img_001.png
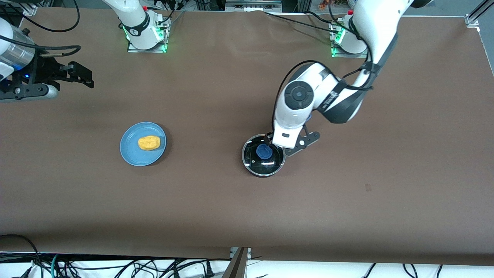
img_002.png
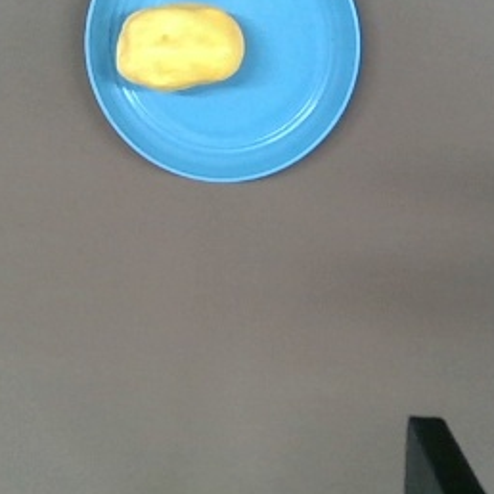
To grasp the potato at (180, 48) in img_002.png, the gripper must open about 5.9 centimeters.
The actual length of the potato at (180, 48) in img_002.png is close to 8.9 centimeters.
